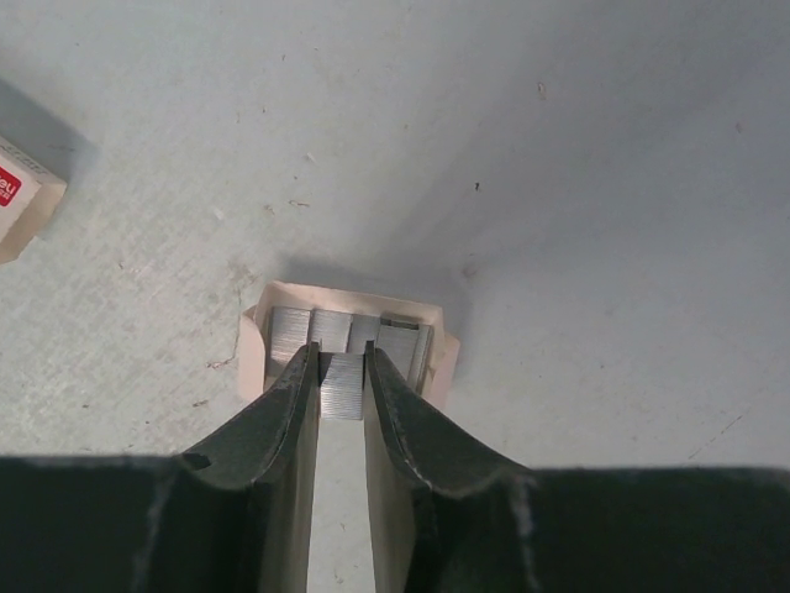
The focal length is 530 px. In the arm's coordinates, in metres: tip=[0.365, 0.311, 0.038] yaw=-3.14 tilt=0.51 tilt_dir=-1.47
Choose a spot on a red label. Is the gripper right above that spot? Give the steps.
Red label: pixel (1, 184)
Where the gripper would land: (344, 330)
Gap right in the picture ≈ -0.091 m
Gap up in the picture ≈ 0.046 m
Picture right, in the arm's axes = (cos(yaw), sin(yaw)) = (cos(-3.14), sin(-3.14)) = (-1.000, -0.002)
Picture up, in the arm's axes = (-sin(yaw), cos(yaw)) = (0.002, -1.000)
Move = gap right · picture right + gap up · picture up = -0.091 · (-1.000, -0.002) + 0.046 · (0.002, -1.000) = (0.091, -0.046) m
New position = tip + move = (0.365, 0.311) + (0.091, -0.046) = (0.456, 0.265) m
Length of the move = √(0.091² + (-0.046)²) = 0.102 m
Lined up (within 0.02 m)? 0.102 ≥ 0.02, so no
